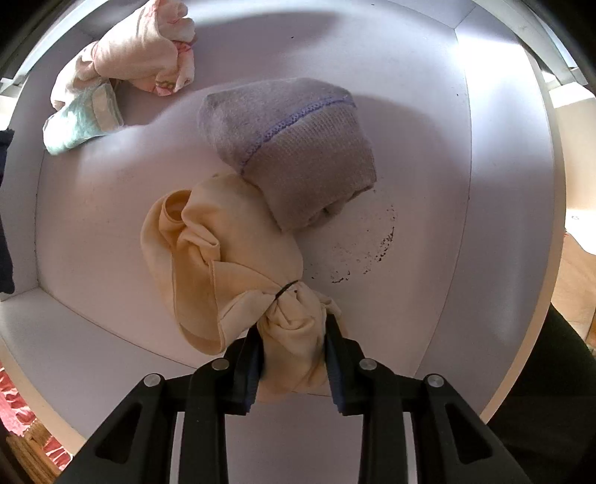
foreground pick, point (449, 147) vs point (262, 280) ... Point (262, 280).
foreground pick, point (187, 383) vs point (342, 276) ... Point (187, 383).
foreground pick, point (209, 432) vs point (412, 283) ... Point (209, 432).
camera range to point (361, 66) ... 118 millimeters.
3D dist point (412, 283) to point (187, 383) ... 142 millimeters.
